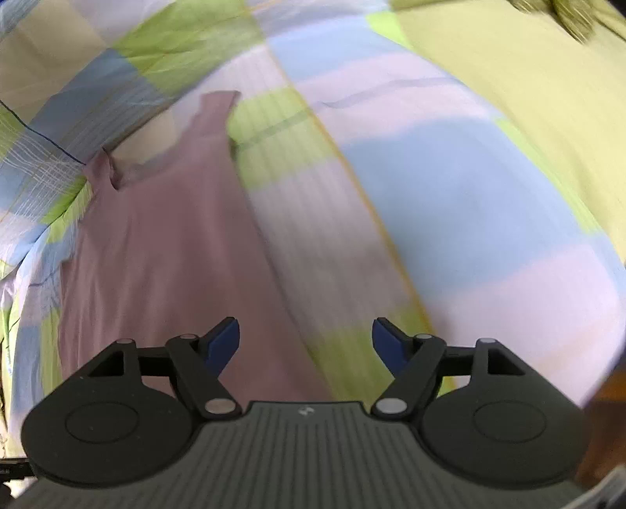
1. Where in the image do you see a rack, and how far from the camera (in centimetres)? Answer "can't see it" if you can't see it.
can't see it
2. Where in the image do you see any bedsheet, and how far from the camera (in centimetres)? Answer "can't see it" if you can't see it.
<449, 195>, 20 cm
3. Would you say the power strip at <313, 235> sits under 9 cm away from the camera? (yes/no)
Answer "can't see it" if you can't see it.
can't see it
